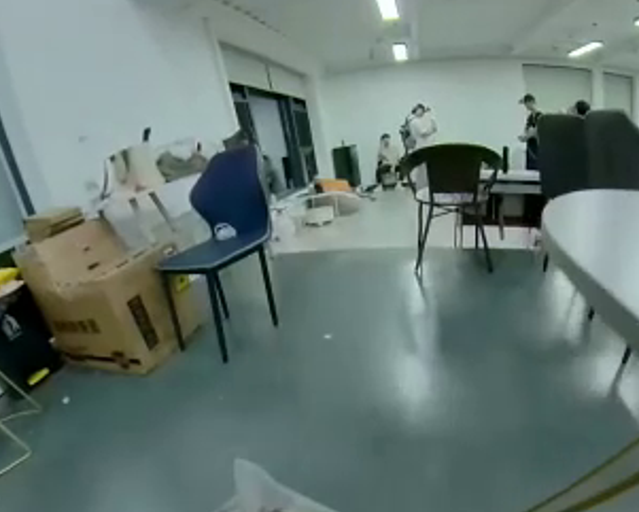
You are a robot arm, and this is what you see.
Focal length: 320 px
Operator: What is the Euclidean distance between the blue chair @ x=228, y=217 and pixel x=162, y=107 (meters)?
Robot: 1.749 m
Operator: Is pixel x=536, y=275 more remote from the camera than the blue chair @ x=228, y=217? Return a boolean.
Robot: true
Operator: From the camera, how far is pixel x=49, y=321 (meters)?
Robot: 1.299 m
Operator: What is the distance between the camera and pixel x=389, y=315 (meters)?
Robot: 1.502 m
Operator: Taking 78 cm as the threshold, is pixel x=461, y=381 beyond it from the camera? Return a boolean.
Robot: true
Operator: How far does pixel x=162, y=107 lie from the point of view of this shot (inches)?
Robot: 100.4 in
